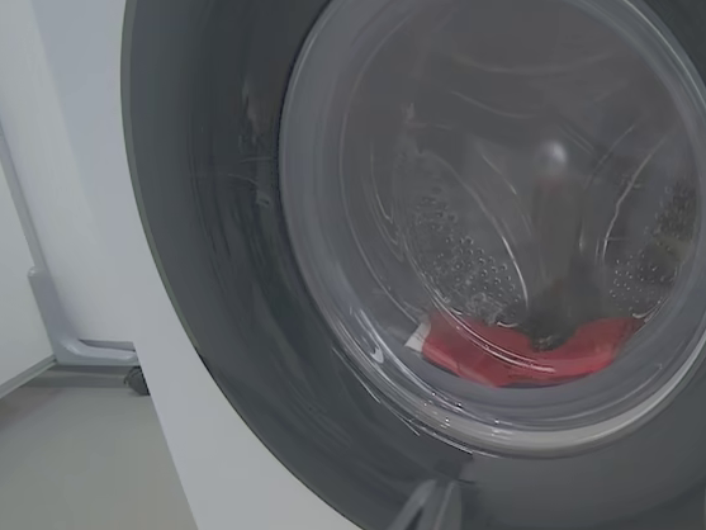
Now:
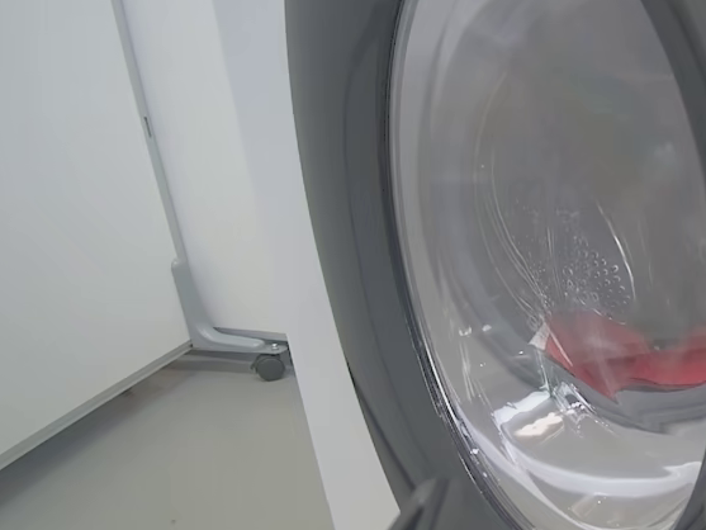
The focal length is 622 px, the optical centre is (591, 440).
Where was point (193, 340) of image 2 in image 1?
[56, 354]
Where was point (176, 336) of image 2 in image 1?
[38, 350]
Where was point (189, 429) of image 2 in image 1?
[54, 451]
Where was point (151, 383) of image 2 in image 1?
[11, 403]
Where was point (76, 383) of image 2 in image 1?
out of view
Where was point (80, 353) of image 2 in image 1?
out of view
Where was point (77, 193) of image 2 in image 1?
out of view
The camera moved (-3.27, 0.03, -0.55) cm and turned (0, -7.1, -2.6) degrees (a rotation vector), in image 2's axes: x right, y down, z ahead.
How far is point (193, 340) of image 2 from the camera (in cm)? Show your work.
In image 1: (56, 354)
Lens distortion: too large to triangulate
Depth ≈ 127.9 cm
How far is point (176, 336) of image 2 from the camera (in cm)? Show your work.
In image 1: (38, 350)
Lens distortion: too large to triangulate
Depth ≈ 123.1 cm
